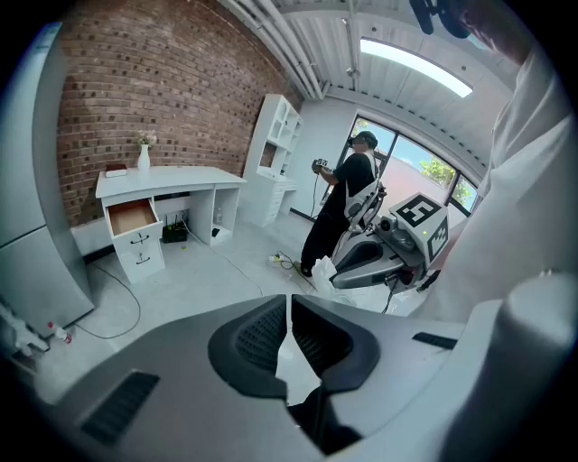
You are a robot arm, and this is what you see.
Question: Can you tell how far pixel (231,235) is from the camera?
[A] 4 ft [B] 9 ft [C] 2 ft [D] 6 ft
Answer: [D]

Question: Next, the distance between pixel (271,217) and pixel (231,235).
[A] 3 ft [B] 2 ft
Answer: [A]

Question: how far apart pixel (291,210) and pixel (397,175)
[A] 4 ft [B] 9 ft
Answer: [B]

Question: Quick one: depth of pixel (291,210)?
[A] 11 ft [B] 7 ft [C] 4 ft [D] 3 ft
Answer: [A]

